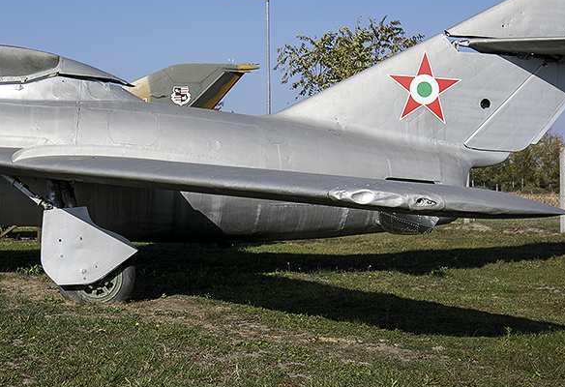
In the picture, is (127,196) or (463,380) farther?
(127,196)

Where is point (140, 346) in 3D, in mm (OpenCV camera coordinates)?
(-1385, 1488, 6429)

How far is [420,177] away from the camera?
33.6ft

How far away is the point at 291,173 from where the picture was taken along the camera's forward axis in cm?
659

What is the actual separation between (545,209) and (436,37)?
6.04 metres

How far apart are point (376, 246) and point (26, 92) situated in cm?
976

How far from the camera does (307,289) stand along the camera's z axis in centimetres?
990

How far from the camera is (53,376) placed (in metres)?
5.44

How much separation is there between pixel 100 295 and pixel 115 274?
1.11 ft

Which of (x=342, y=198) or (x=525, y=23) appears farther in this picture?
(x=525, y=23)

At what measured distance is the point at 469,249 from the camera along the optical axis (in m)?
15.8

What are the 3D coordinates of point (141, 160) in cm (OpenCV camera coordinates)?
(-166, -39, 766)

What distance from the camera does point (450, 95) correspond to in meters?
10.8

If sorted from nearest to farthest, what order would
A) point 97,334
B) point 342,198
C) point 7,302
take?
1. point 342,198
2. point 97,334
3. point 7,302

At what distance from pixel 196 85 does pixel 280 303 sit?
1438 cm

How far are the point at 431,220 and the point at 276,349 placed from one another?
162 inches

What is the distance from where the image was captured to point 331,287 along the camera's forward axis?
10176 mm

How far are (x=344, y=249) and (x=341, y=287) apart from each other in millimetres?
5359

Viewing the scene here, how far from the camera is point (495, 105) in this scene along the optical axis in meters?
11.0

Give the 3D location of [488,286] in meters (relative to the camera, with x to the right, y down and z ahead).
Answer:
(3.13, 1.43, 10.94)

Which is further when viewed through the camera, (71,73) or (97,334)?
(71,73)

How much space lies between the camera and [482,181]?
2360 inches

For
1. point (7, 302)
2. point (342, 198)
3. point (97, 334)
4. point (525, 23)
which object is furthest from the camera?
point (525, 23)
